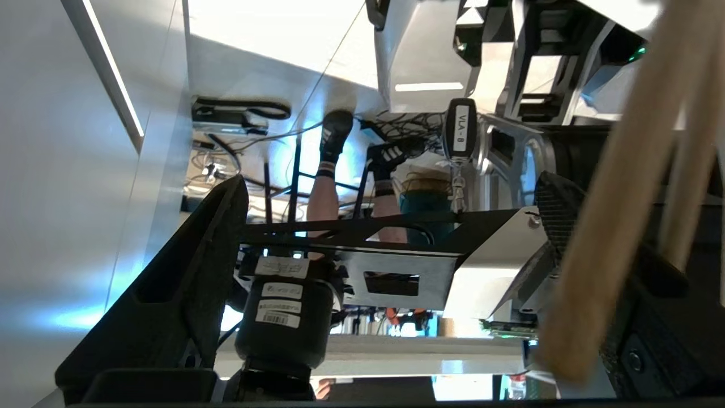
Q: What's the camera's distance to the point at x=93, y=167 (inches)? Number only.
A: 16.0
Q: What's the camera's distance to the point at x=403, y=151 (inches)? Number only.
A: 58.4
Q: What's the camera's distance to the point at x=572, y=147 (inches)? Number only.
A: 14.6
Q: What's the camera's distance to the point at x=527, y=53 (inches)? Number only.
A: 22.5
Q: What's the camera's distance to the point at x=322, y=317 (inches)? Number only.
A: 13.5
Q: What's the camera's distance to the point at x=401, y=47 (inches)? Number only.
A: 23.4
